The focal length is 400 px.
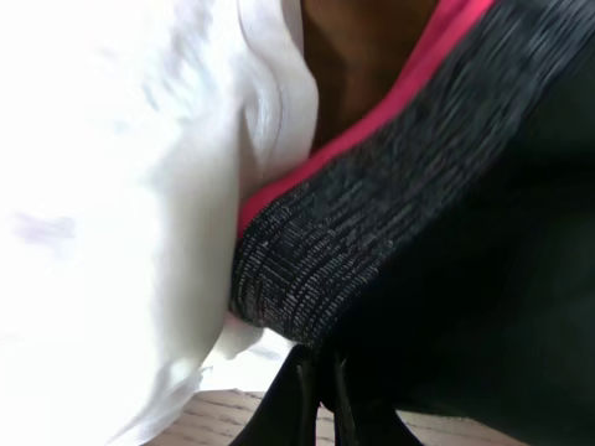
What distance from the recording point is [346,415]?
6.4 cm

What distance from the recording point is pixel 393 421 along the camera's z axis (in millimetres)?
59

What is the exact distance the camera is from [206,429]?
0.536ft

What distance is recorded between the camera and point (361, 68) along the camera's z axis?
0.480 ft
